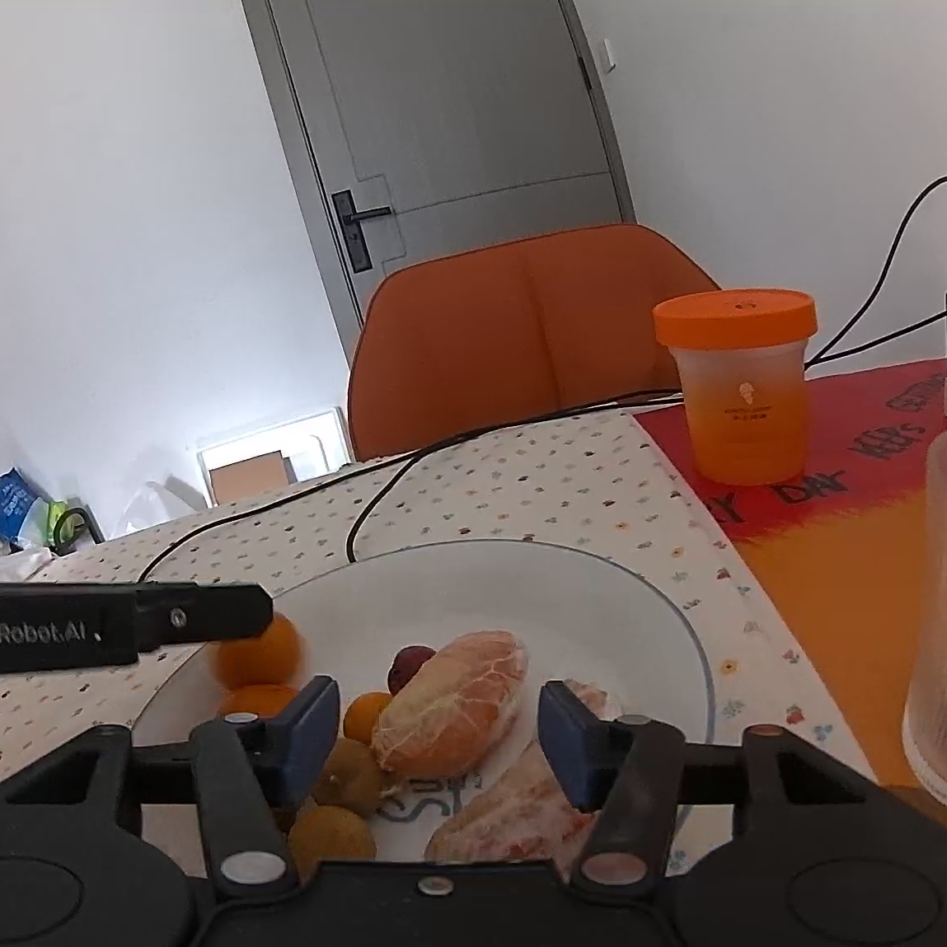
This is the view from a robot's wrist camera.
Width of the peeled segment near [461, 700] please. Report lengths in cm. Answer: 3.7 cm
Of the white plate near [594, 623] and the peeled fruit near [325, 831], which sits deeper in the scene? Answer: the white plate
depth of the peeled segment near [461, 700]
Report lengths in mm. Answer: 198 mm
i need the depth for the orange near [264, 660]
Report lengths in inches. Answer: 8.8 in
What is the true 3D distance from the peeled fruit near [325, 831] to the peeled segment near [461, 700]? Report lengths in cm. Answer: 6.2 cm
